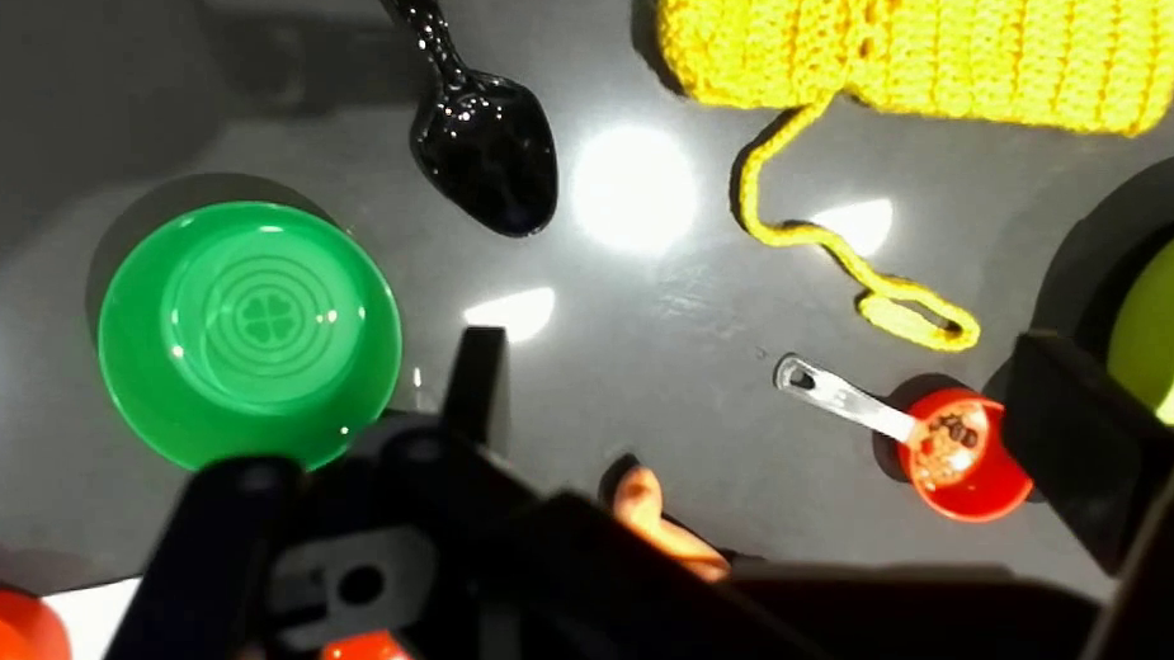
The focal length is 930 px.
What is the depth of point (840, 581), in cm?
9.6
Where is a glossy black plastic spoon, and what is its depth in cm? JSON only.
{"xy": [480, 133], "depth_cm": 40.5}
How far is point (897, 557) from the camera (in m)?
0.515
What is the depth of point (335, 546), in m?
0.109
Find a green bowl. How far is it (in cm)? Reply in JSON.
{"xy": [249, 314], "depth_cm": 42.3}
